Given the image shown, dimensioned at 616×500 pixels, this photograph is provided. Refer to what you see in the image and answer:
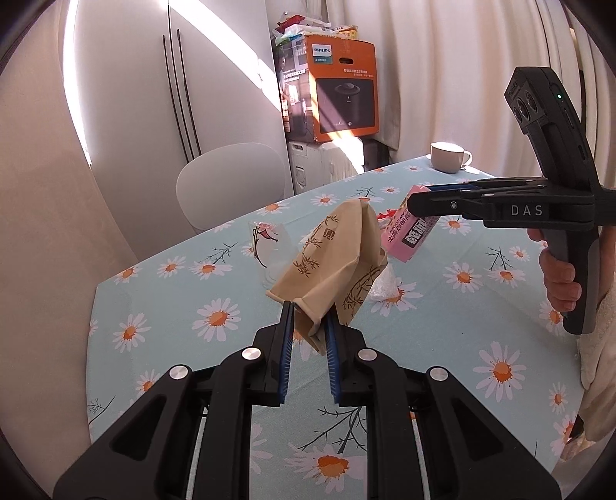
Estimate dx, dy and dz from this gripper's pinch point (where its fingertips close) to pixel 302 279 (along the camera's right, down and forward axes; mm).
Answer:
(-2, -21, -18)

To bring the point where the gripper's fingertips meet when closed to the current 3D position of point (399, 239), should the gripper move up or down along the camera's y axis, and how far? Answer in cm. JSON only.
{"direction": "up", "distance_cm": 4.4}

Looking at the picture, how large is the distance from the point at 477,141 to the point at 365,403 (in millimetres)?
1129

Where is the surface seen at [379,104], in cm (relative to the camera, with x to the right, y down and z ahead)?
(40.5, -82.9, 111.4)

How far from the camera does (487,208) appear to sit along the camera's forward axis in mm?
106

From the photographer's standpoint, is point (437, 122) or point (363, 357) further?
point (437, 122)

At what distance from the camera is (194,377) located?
0.210 feet

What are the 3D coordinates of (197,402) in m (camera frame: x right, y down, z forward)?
(-0.036, 0.050, 0.060)

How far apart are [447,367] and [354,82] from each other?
3.906 ft

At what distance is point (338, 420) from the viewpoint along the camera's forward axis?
151mm

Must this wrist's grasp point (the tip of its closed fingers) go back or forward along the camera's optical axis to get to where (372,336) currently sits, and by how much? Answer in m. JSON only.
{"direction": "forward", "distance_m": 0.082}

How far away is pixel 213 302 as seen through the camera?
270 millimetres

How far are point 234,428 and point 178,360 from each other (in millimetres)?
213

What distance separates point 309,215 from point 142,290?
308 millimetres

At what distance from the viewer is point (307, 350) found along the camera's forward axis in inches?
8.21

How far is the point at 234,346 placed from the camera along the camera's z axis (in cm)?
21.8

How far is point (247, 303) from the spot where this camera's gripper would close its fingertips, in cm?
15.3

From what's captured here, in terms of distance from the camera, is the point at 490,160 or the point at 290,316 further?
the point at 490,160

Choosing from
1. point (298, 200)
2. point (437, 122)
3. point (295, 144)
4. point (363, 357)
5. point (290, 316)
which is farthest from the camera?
point (295, 144)

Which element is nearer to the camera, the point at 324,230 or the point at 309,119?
the point at 324,230

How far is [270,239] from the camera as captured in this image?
261 millimetres

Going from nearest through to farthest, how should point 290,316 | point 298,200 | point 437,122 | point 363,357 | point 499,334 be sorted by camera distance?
point 363,357 → point 290,316 → point 499,334 → point 298,200 → point 437,122

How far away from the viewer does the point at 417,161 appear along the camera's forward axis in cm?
62.5

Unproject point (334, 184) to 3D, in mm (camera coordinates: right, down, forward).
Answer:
(62, -149, 519)

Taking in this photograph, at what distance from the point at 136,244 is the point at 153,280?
0.89 meters

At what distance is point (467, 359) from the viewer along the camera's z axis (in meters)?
0.17

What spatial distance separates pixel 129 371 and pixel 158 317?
8.5 cm
